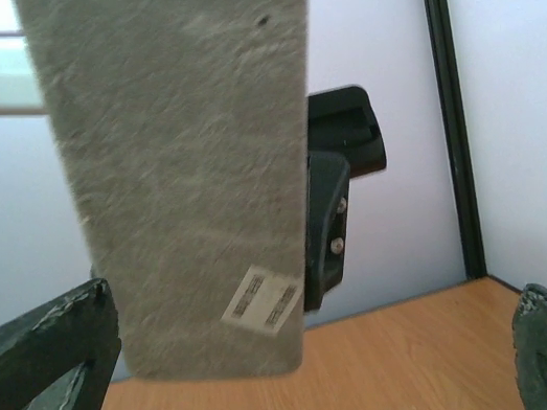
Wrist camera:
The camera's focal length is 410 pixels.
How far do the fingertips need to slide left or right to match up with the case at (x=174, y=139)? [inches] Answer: 1.3 to the left
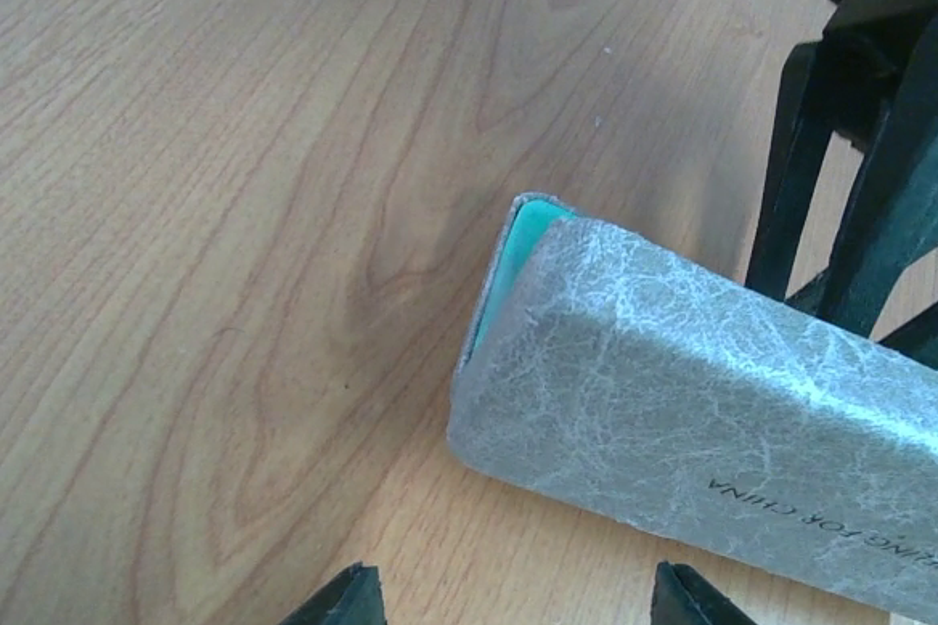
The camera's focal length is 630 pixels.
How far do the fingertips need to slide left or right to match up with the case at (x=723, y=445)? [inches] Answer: 1.3 to the right
